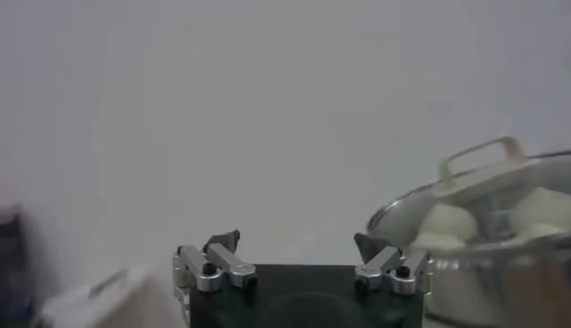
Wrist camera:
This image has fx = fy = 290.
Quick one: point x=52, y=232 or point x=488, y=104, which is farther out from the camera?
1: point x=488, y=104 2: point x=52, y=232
2

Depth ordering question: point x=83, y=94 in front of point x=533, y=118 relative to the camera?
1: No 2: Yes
1

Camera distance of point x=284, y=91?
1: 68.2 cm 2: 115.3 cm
1

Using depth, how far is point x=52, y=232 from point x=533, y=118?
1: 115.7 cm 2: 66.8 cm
1

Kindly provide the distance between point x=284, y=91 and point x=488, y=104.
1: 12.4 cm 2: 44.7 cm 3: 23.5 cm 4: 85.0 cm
2

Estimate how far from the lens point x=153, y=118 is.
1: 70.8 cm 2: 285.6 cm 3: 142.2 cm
1

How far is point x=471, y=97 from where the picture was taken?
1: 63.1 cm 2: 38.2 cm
1

